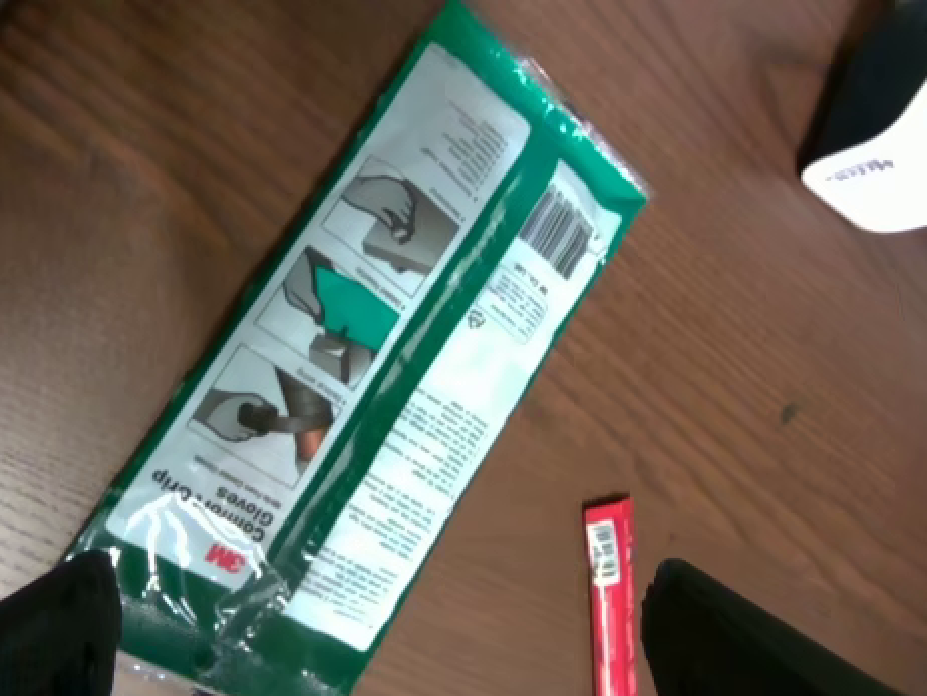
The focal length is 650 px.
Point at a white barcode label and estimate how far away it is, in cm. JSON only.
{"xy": [602, 532], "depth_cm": 34.1}
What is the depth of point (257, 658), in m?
0.274
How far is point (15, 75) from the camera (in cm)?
23.1
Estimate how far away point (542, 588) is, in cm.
33.7
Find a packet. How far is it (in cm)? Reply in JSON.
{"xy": [281, 500], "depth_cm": 26.6}
